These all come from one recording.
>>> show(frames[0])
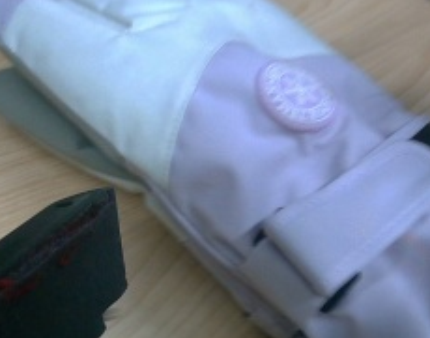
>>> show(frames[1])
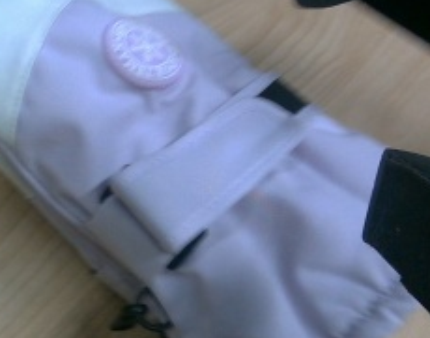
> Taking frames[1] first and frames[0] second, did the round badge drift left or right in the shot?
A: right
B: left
A: right
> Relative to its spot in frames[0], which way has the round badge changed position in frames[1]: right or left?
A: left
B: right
A: left
